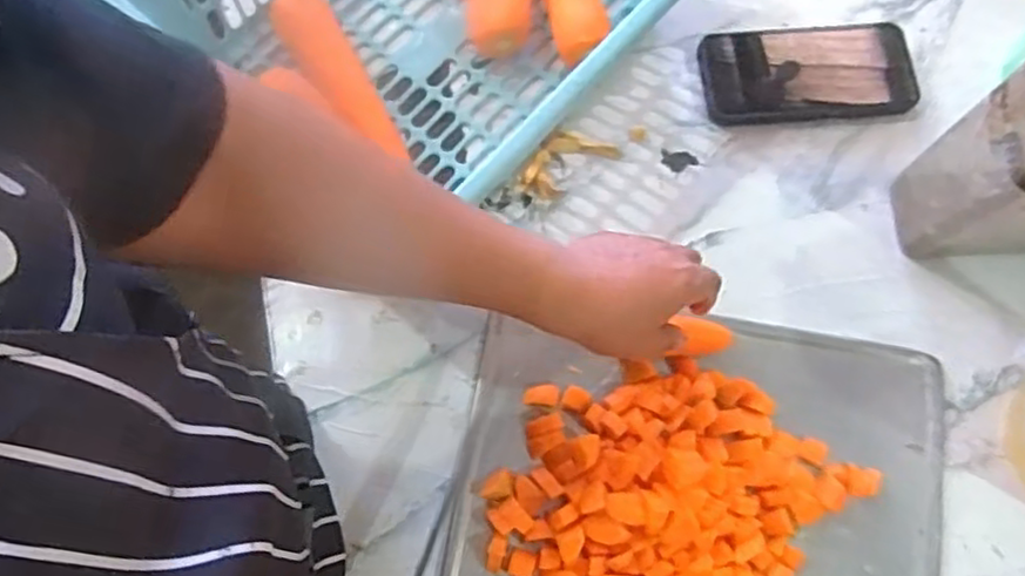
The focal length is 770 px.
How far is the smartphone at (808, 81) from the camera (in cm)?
64.0
